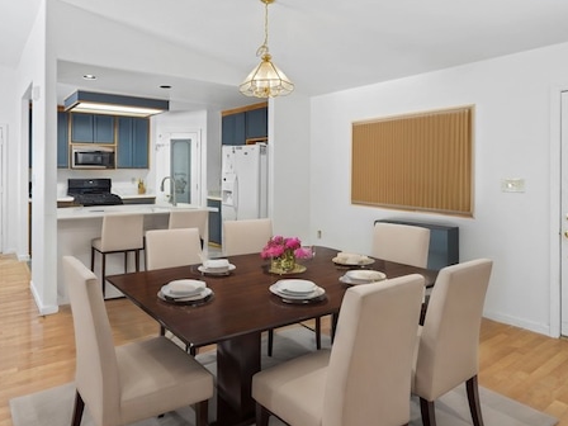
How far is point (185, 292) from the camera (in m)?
1.984
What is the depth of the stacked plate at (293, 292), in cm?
199.0
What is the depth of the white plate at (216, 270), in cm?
241.8
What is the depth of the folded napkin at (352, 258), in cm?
264.6
